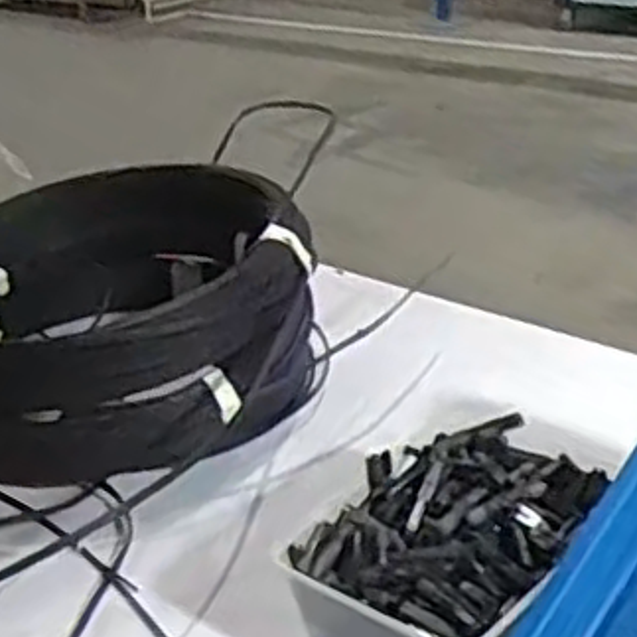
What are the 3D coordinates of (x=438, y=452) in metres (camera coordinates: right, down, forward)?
(0.064, 0.071, 0.615)

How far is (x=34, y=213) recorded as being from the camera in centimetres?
89.9

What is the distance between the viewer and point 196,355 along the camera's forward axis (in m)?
0.711

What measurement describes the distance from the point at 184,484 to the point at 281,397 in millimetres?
100

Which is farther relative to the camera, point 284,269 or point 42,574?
point 284,269

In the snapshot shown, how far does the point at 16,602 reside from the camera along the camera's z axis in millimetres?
634

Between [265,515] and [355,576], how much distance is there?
16.1 cm

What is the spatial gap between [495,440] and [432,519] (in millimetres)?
82

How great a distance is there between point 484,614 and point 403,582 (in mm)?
40

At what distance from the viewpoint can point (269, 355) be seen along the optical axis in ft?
2.426

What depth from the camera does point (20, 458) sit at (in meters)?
0.705

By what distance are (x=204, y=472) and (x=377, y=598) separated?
22.5cm

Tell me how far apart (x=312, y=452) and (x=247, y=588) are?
14.3cm

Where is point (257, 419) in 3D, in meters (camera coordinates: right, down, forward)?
(-0.041, 0.067, 0.766)

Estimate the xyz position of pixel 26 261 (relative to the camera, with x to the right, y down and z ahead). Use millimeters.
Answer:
(-226, -44, 888)

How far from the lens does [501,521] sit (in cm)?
56.0

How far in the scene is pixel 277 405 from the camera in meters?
0.779

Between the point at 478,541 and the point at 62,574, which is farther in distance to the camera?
the point at 62,574

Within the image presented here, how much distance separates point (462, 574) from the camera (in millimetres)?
531

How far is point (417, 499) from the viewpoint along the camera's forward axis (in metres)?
0.577

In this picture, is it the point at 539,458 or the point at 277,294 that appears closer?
the point at 539,458

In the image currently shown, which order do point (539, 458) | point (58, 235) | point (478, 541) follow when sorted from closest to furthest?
point (478, 541) < point (539, 458) < point (58, 235)

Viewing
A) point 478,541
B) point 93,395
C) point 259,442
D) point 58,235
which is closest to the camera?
point 478,541
